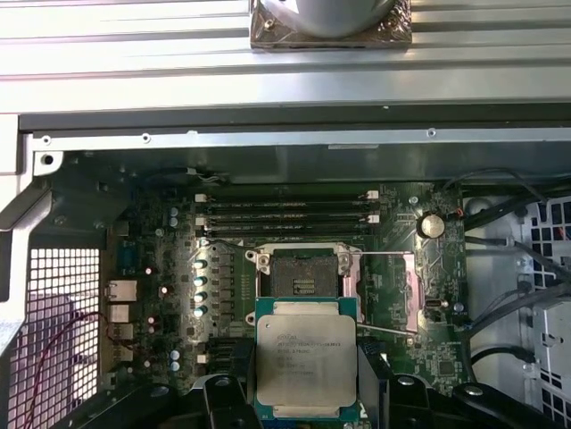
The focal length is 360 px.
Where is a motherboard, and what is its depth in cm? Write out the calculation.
Position in the image: (202, 252)
Endpoints: (110, 288), (467, 288)
Size in the image = 467 − 110 = 357 px
Physical size ≈ 30.1 cm
Distance = focal length × physical size ÷ size in the image = 360 × 30.1 ÷ 357 = 30.4 cm
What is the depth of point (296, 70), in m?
0.345
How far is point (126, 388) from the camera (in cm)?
29.7
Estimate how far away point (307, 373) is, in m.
0.152
